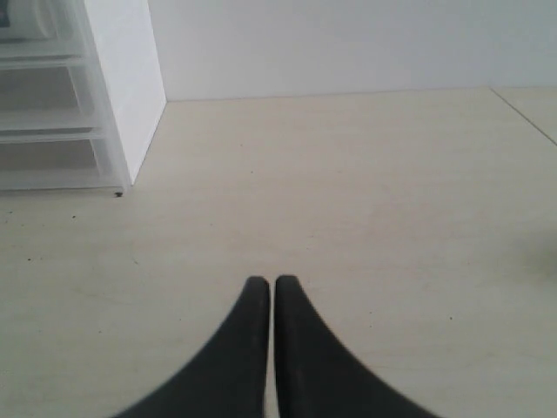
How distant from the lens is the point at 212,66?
64.1 cm

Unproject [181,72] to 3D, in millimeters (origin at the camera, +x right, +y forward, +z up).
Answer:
(-143, 645, 177)

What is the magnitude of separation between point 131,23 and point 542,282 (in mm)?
494

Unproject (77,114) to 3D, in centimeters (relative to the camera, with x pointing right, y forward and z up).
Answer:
(-19.9, 42.9, 7.6)

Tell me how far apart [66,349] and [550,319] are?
0.354 metres

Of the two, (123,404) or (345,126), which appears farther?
(345,126)

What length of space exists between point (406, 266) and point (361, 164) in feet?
0.550

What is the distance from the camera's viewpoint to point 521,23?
617mm

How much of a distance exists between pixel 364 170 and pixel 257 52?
0.260 m

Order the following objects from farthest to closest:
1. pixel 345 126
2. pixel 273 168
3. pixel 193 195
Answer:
pixel 345 126
pixel 273 168
pixel 193 195

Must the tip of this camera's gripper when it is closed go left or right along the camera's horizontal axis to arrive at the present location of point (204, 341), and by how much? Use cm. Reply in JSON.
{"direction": "left", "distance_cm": 5.2}

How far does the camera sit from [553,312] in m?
0.325

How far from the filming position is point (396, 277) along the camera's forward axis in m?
0.358

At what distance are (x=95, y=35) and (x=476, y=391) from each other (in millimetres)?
412

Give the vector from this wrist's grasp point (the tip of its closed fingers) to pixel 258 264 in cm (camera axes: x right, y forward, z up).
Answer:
(-1.6, 25.5, -3.2)

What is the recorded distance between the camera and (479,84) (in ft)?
2.198

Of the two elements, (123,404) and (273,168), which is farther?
(273,168)

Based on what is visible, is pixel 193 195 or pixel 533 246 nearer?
pixel 533 246

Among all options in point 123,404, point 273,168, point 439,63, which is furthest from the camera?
point 439,63

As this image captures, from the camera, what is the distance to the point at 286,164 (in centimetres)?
51.1

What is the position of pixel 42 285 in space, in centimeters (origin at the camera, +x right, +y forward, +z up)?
(-19.8, 36.5, -7.9)

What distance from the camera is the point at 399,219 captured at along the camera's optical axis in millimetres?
420

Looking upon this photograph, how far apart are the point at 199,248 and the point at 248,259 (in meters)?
0.048

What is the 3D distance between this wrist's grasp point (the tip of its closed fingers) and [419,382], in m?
0.209

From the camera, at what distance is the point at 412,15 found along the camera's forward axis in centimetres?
60.6

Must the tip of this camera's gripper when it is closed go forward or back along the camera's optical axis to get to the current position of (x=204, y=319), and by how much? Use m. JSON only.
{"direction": "forward", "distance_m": 0.210}

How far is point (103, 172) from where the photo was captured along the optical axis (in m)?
0.462
